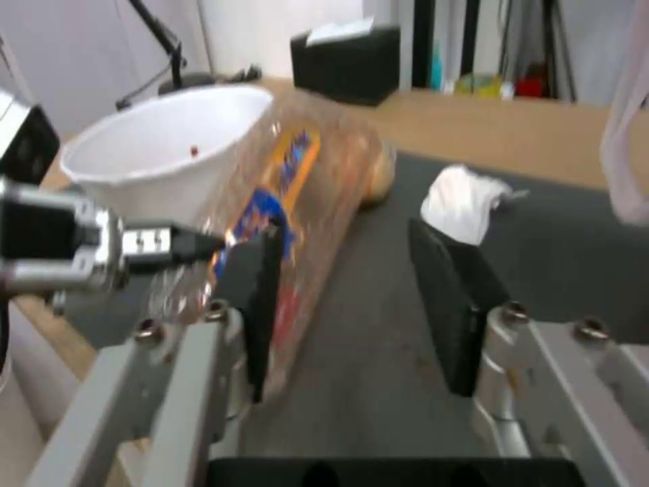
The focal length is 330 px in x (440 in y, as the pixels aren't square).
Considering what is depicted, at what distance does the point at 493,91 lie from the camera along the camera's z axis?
34.35 inches

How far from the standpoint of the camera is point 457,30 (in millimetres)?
1203

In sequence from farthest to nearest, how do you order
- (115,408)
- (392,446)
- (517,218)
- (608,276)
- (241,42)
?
1. (241,42)
2. (517,218)
3. (608,276)
4. (392,446)
5. (115,408)

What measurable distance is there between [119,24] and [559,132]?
1.290 meters

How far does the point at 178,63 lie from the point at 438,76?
0.705m

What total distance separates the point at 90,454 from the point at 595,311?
317mm

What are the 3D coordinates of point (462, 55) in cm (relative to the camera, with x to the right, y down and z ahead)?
(51.8, -52.3, 123.3)

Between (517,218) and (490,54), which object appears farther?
(490,54)

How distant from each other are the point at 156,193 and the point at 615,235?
0.427 m

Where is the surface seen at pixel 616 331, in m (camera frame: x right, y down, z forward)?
(0.214, 0.050, 0.238)

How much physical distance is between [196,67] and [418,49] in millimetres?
659

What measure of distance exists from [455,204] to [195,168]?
0.864ft

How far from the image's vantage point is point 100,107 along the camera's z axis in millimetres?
1093

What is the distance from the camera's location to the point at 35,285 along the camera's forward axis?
0.617ft

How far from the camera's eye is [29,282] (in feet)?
0.611

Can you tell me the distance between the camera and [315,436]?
0.700ft

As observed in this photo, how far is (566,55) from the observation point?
2040 millimetres

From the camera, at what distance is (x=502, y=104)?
587mm

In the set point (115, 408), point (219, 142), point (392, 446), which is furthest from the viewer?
point (219, 142)

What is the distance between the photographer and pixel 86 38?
3.412 feet

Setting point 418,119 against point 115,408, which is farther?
point 418,119

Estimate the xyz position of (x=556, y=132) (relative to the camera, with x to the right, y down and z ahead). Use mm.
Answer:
(346, -120, 489)

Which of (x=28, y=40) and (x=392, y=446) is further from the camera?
(x=28, y=40)
